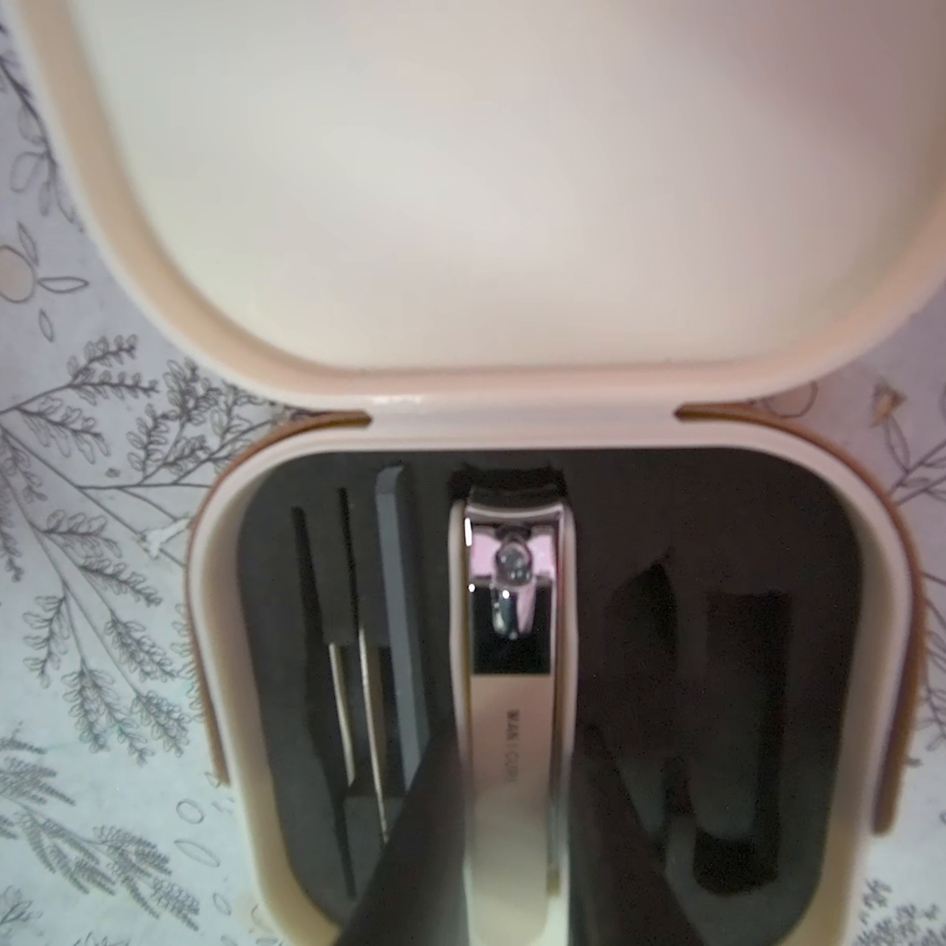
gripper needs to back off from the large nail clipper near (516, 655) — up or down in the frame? down
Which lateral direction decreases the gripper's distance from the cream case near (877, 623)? right
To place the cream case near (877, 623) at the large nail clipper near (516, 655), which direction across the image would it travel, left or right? left
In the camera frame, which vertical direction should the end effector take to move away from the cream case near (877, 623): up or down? down
